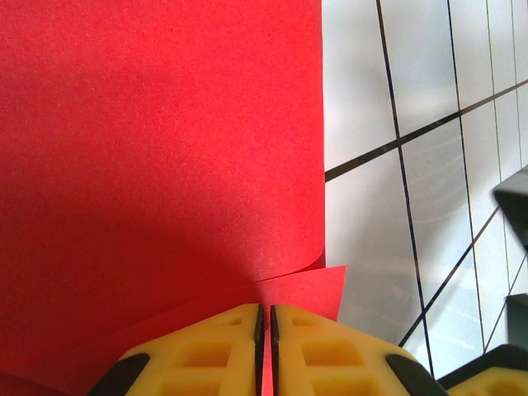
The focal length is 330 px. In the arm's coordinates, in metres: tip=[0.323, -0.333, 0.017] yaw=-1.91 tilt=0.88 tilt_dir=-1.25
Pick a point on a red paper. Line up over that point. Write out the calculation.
Red paper: at (70, 371)
Where the gripper would land: (252, 313)
Gap right in the picture ~ -0.048 m
Gap up in the picture ~ -0.002 m
Picture right, in the arm's axes = (cos(yaw), sin(yaw)) = (cos(-1.91), sin(-1.91)) = (-0.333, -0.943)
Picture up, in the arm's axes = (-sin(yaw), cos(yaw)) = (0.943, -0.333)
Move = gap right * picture right + gap up * picture up = -0.048 * (-0.333, -0.943) + (-0.002) * (0.943, -0.333) = (0.014, 0.046) m
Goal = tip + move = (0.323, -0.333) + (0.014, 0.046) = (0.337, -0.287) m
Length of the move = sqrt(0.014**2 + 0.046**2) = 0.048 m
Lined up before moving (within 0.02 m)? 0.048 >= 0.02, so no
